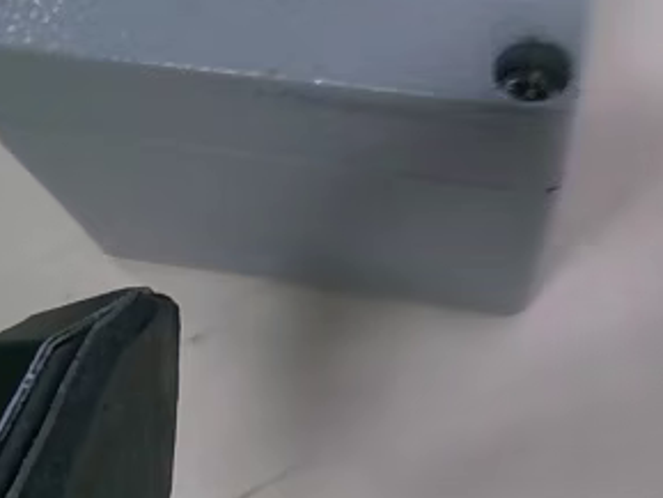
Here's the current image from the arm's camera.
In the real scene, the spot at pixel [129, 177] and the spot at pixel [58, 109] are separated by 0.6 inches, point to point.
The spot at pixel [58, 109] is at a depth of 4.0 inches.
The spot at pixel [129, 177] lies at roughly 4.4 inches from the camera.
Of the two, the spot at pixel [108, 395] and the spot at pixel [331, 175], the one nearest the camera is the spot at pixel [108, 395].
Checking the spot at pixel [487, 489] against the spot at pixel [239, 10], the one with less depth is the spot at pixel [239, 10].
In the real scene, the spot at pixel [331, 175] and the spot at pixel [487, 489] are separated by 1.8 inches, point to point.
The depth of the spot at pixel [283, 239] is 4.7 inches.
